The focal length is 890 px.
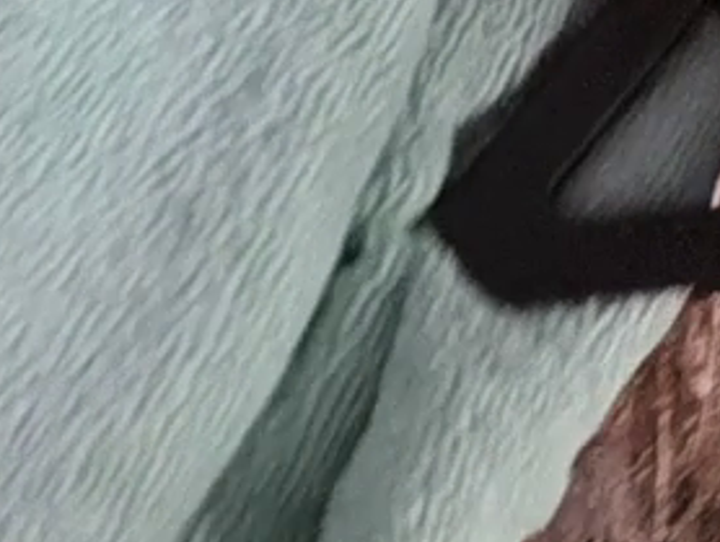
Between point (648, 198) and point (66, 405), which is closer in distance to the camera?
point (66, 405)

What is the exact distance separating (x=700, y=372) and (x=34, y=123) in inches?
6.43

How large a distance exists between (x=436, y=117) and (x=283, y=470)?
4.8 cm

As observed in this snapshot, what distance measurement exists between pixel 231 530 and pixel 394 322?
31 millimetres

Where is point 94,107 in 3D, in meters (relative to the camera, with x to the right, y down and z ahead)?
(-0.026, -0.016, 0.083)

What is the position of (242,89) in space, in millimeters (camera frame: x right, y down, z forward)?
(-12, -19, 90)

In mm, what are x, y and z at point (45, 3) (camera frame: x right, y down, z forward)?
(-30, -26, 80)

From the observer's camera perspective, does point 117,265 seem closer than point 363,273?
Yes

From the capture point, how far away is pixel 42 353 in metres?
0.081

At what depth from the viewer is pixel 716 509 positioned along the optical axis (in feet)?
0.681

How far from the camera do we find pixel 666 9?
0.107 m

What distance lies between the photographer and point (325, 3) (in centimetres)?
9.5

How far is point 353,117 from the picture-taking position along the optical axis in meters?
0.097

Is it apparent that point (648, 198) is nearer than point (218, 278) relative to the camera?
No

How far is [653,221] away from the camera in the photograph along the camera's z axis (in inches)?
4.23

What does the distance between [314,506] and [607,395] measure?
42mm

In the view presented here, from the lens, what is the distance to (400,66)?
0.101m

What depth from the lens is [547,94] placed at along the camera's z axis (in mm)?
112

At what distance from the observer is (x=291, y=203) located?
3.68 inches

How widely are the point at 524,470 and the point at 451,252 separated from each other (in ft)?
0.095

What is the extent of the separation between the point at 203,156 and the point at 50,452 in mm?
33
